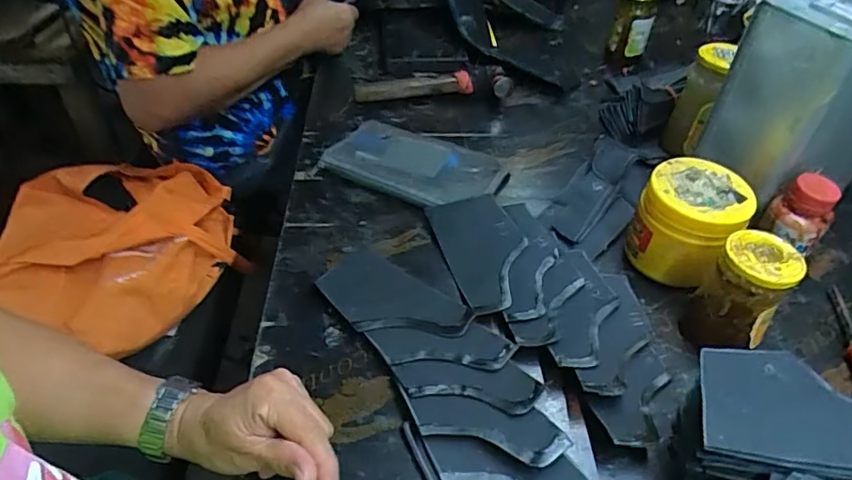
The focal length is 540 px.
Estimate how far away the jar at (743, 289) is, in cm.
46.5
